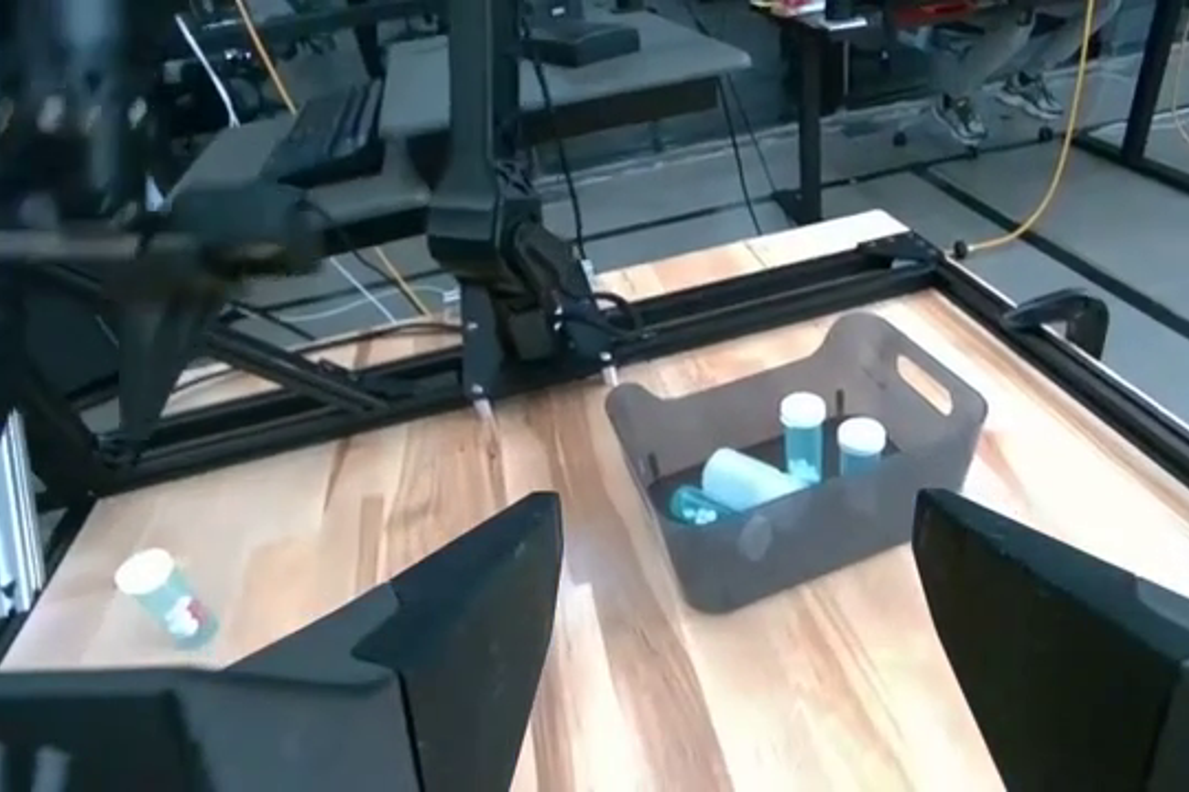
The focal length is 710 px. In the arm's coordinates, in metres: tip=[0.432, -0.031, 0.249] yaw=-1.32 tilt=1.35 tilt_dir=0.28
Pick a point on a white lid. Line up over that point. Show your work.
White lid: pixel (804, 405)
Going straight down, the gripper lands: below the picture
Gap right in the picture ~ 0.041 m
Gap up in the picture ~ 0.277 m
Picture right, in the arm's axes = (cos(yaw), sin(yaw)) = (cos(-1.32), sin(-1.32)) = (0.248, -0.969)
Picture up, in the arm's axes = (-sin(yaw), cos(yaw)) = (0.969, 0.248)
Move = gap right * picture right + gap up * picture up = 0.041 * (0.248, -0.969) + 0.277 * (0.969, 0.248) = (0.279, 0.029) m
New position = tip + move = (0.432, -0.031) + (0.279, 0.029) = (0.711, -0.002) m
Distance to move = sqrt(0.279**2 + 0.029**2) = 0.281 m
Already lined up (within 0.02 m)? 0.281 >= 0.02, so no
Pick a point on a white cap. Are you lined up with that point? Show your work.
White cap: pixel (144, 573)
Going straight down, the gripper lands: below the picture
Gap right in the picture ~ -0.336 m
Gap up in the picture ~ 0.192 m
Picture right, in the arm's axes = (cos(yaw), sin(yaw)) = (cos(-1.32), sin(-1.32)) = (0.248, -0.969)
Picture up, in the arm's axes = (-sin(yaw), cos(yaw)) = (0.969, 0.248)
Move = gap right * picture right + gap up * picture up = -0.336 * (0.248, -0.969) + 0.192 * (0.969, 0.248) = (0.103, 0.373) m
New position = tip + move = (0.432, -0.031) + (0.103, 0.373) = (0.535, 0.342) m
Distance to move = sqrt(0.103**2 + 0.373**2) = 0.387 m
Lined up (within 0.02 m)? 0.387 >= 0.02, so no
